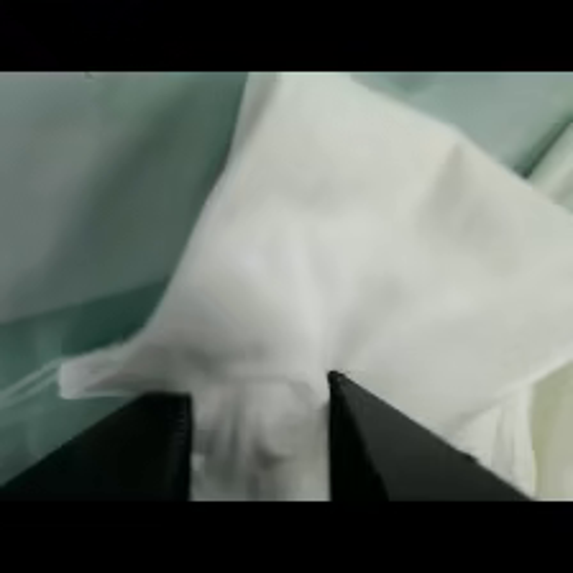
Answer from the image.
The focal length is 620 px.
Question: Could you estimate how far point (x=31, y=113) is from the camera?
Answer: Around 0.096 m

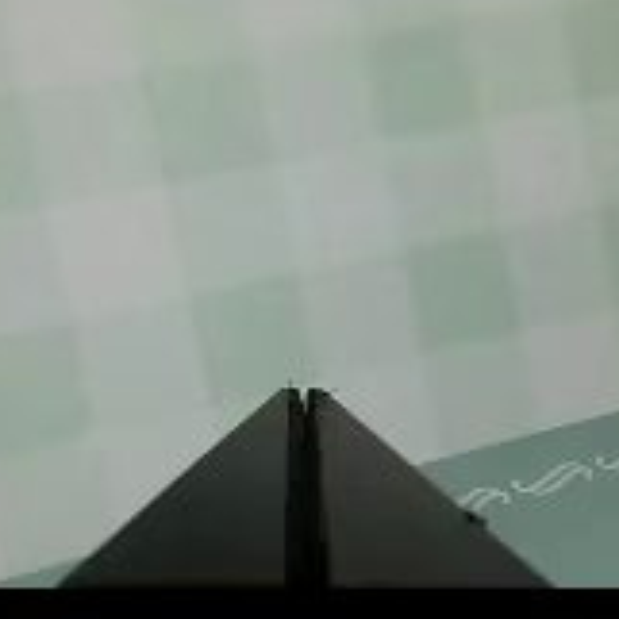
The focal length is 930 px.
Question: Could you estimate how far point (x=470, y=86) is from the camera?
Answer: Around 0.329 m

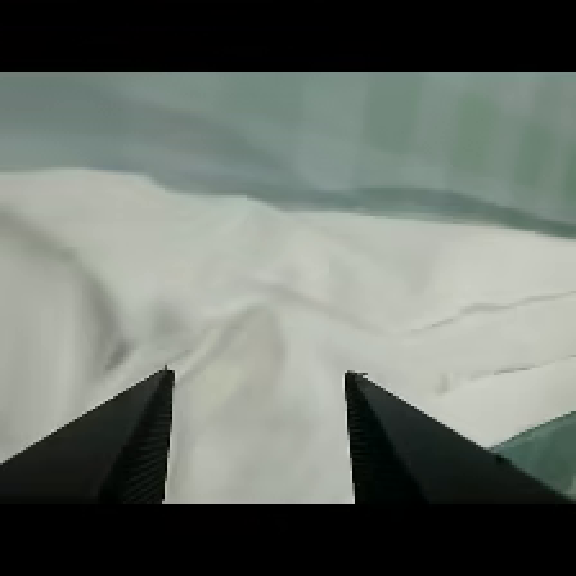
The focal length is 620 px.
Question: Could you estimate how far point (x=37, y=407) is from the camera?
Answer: Around 0.218 m

